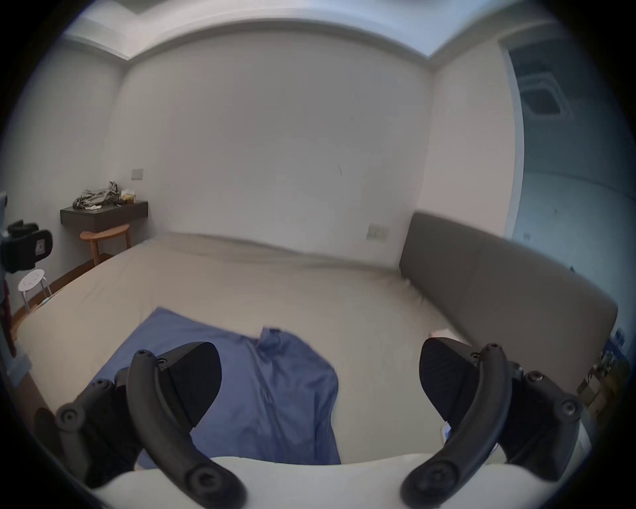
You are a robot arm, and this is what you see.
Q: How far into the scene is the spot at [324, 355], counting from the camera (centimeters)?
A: 55.1 cm
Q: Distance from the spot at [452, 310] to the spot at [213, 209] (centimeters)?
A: 170.9 cm
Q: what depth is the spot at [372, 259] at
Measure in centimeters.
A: 149.8 cm
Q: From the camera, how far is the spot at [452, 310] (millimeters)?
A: 807 mm
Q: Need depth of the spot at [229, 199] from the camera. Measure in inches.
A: 49.8 in
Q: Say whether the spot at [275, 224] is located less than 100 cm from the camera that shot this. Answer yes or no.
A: No
